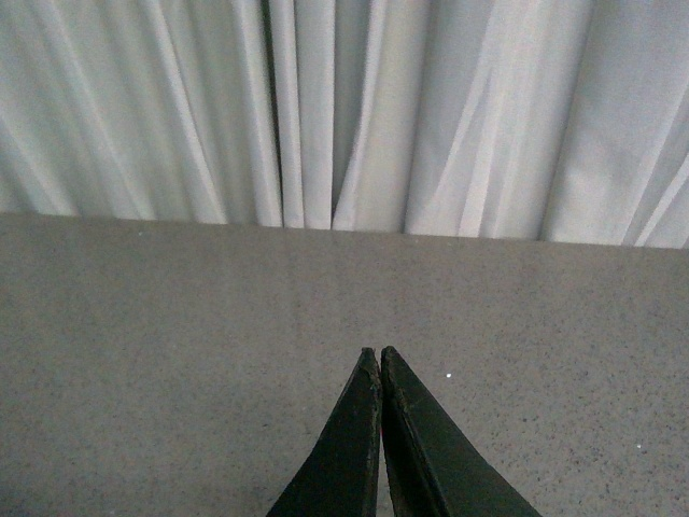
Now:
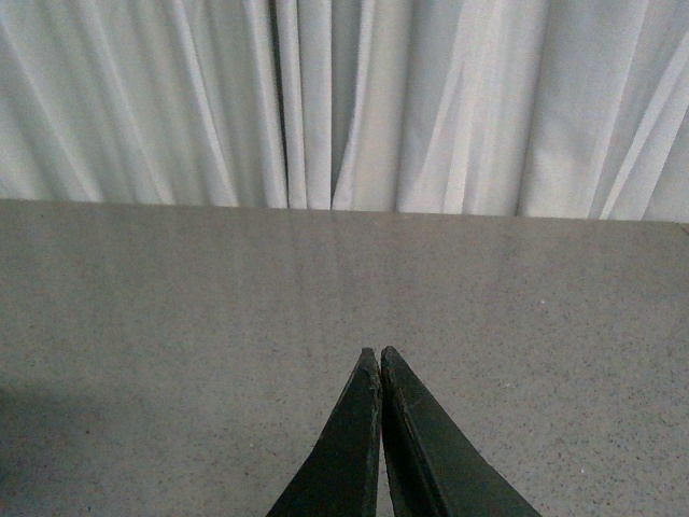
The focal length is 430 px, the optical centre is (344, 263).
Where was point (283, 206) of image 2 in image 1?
[277, 224]
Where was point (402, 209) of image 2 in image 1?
[411, 231]
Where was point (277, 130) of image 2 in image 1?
[270, 142]
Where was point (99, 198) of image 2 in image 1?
[70, 211]
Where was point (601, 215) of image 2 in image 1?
[637, 242]
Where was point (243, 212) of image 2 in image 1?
[233, 230]
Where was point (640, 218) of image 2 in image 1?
[680, 245]
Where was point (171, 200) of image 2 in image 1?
[151, 216]
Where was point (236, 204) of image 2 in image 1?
[224, 221]
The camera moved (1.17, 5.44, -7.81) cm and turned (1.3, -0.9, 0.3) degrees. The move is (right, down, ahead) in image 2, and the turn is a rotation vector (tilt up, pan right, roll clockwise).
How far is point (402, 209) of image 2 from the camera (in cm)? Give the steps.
In image 1: (411, 231)
Lens distortion: small
Without the rotation = (411, 231) rotated by (-1.3, 0.9, -0.3) degrees = (418, 240)
Shift in y = 240 - 209 = 31 px
Pixels from centre = 240 - 263 = -23 px
Depth = (focal length * move down - pixels from centre * move ahead) / shift = (430 * 5.44 - (-23) * (-7.81)) / 31 = (2339.2 - 179.63) / 31 = 2159.57 / 31 = 69.7 cm
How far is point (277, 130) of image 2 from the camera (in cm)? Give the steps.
In image 1: (270, 142)
Lens distortion: small
Without the rotation = (270, 142) rotated by (-1.3, 0.9, -0.3) degrees = (277, 153)
Shift in y = 153 - 130 = 23 px
Pixels from centre = 153 - 263 = -110 px
Depth = (focal length * move down - pixels from centre * move ahead) / shift = (430 * 5.44 - (-110) * (-7.81)) / 23 = (2339.2 - 859.1) / 23 = 1480.1 / 23 = 64.4 cm
